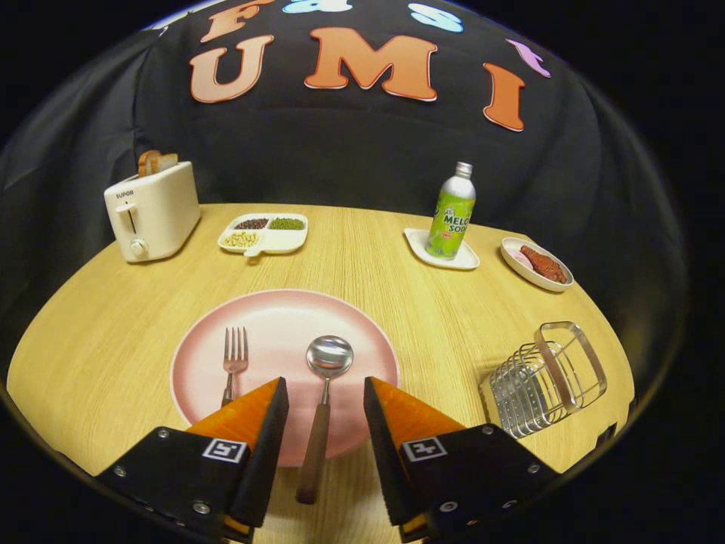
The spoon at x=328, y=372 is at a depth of 19.8 centimeters.
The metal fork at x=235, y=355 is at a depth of 20.1 centimeters.
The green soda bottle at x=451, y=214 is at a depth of 37.6 centimeters.
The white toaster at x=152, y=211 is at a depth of 26.5 centimeters.
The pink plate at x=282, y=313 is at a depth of 26.5 centimeters.
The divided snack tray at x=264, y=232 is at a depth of 41.3 centimeters.
